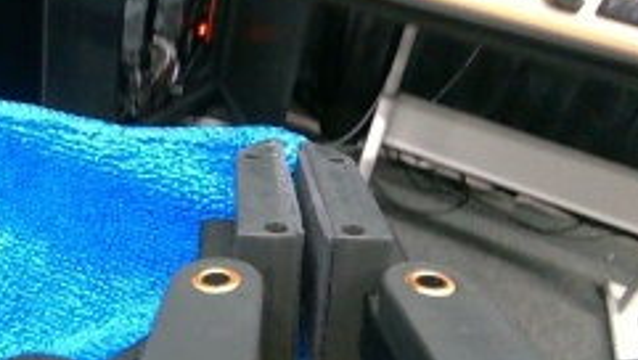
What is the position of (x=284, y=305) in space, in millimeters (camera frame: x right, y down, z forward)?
(-5, 18, 82)

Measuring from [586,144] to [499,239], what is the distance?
379mm

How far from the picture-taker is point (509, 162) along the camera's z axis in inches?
60.11

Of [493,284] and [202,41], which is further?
[202,41]

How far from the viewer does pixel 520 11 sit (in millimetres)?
975

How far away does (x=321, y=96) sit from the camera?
6.658 ft

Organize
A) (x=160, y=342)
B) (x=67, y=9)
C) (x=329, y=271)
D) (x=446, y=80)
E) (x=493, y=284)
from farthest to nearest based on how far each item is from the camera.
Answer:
(x=446, y=80), (x=493, y=284), (x=67, y=9), (x=329, y=271), (x=160, y=342)

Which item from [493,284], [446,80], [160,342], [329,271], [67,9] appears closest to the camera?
[160,342]

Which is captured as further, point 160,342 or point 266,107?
point 266,107

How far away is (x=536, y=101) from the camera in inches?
70.68

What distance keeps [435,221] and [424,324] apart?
1.758 meters

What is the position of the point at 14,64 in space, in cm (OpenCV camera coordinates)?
(-76.7, -29.1, 135.8)

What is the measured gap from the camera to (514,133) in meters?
1.506

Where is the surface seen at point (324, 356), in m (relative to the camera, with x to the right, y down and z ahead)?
(0.000, 0.025, 0.084)

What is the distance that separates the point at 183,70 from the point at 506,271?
1.152 meters

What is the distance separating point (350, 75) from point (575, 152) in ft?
2.371

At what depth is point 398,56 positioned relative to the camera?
4.754ft

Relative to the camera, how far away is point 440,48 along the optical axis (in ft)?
5.632

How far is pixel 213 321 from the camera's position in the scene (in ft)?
0.207

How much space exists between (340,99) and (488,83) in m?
0.462

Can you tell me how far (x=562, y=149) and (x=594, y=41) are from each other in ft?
2.031

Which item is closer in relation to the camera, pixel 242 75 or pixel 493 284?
pixel 493 284

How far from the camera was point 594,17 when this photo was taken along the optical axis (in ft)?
3.463
